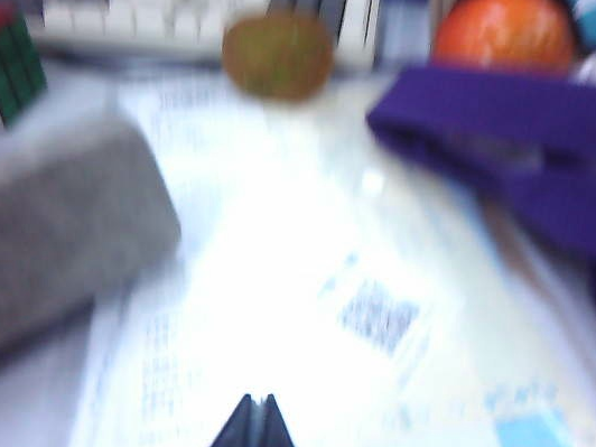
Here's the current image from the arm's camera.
1. What depth would a depth sensor at the camera report for the point at <499, 306>?
About 8.4 inches.
2. How far does the camera sit from the point at <475, 346>?
Around 7.8 inches.
3. Tell me the distance from the viewpoint to the point at <458, 417>.
I'd estimate 7.1 inches.
4. Determine whether the point at <334, 213> is positioned at a distance of less than 4 inches from the camera.
no
